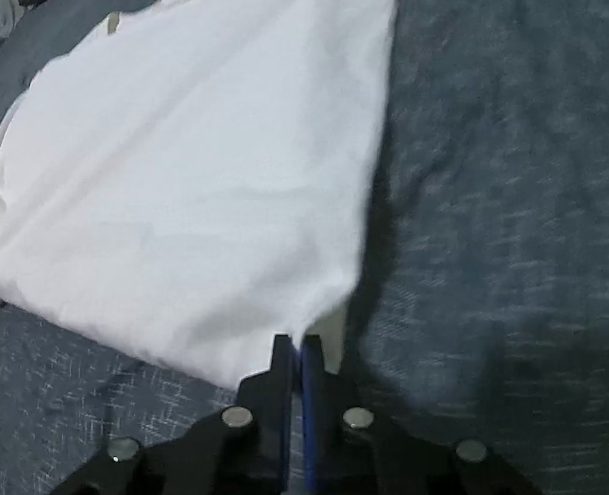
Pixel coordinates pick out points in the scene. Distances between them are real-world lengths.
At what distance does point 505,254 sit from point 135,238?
0.178 m

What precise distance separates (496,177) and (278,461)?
0.449 ft

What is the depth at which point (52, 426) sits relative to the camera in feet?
0.531

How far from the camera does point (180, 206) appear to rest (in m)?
0.180

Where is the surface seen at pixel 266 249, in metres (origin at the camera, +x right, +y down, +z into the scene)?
(-0.015, 0.001, 0.147)

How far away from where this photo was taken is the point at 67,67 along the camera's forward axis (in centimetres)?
31.4

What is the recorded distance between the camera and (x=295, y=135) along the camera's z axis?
0.167 m

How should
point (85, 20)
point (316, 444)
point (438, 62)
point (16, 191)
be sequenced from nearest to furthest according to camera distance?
1. point (316, 444)
2. point (438, 62)
3. point (16, 191)
4. point (85, 20)

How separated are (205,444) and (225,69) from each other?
0.211m

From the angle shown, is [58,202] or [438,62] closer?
[438,62]

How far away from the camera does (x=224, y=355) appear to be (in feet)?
0.467

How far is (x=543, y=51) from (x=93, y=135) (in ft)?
1.009

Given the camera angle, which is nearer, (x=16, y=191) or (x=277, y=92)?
(x=277, y=92)

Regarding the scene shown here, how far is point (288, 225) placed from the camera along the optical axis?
149mm

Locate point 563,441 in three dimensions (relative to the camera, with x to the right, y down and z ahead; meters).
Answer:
(0.092, 0.067, 0.091)

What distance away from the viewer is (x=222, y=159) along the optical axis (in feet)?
0.592

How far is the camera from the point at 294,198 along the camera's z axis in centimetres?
15.6

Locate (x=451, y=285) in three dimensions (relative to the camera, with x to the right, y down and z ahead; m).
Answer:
(0.057, 0.014, 0.133)

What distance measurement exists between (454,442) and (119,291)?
16.7 centimetres

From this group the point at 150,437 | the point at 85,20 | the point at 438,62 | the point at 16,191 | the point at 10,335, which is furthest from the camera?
the point at 85,20

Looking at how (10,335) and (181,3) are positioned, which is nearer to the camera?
(10,335)

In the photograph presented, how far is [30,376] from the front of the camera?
7.21 inches

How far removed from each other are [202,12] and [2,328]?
30.6cm
